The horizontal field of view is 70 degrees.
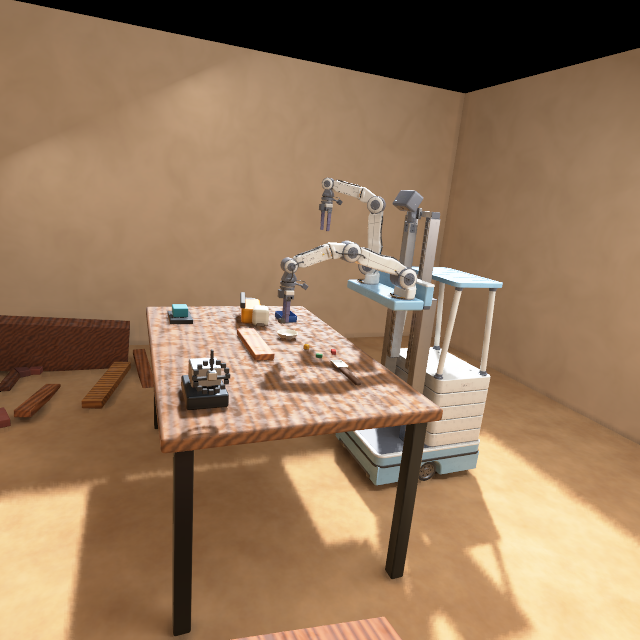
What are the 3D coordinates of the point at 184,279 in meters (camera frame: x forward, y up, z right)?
(4.369, 0.384, -1.286)

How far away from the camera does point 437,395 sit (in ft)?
8.117

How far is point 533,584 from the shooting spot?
1.947 metres

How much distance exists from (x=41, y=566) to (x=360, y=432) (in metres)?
1.600

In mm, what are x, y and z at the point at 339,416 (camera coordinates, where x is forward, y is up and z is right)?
(1582, -332, 67)

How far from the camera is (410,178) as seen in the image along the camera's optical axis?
4.949 meters

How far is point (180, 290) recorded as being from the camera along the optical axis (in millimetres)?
4383

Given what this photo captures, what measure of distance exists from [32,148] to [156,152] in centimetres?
93.4

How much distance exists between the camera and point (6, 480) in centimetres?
230.5

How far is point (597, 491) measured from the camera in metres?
2.661

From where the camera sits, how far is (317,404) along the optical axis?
1.659 meters

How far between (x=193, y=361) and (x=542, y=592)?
171.1 cm

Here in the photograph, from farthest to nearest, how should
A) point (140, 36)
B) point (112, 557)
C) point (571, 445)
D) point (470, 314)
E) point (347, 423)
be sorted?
1. point (470, 314)
2. point (140, 36)
3. point (571, 445)
4. point (112, 557)
5. point (347, 423)

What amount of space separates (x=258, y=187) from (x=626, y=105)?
9.867 feet

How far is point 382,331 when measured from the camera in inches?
210.60

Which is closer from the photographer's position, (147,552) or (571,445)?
(147,552)

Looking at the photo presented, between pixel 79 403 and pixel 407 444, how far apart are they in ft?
7.936

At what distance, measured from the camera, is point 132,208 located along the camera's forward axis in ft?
13.260

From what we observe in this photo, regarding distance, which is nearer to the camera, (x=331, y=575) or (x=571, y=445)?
(x=331, y=575)

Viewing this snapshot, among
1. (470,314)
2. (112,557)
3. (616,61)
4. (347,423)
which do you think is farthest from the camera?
(470,314)

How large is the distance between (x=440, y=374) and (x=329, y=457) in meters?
0.850

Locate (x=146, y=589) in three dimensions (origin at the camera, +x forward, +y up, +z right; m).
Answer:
(1.759, -1.030, -0.663)

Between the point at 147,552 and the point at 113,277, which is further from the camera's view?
the point at 113,277
